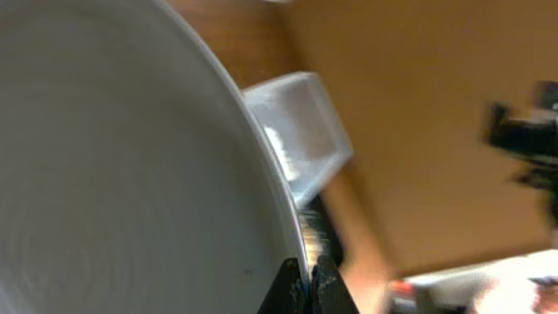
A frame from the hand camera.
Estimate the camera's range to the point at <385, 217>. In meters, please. Around 0.818 meters.
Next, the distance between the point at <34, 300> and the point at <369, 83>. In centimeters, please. I'd say 73.0 centimeters.
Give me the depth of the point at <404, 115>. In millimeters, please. Depth: 762 millimeters.
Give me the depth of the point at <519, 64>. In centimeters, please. 62.9 centimeters from the camera.
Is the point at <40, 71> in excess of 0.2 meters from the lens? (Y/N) N
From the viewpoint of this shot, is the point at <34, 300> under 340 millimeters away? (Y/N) Y
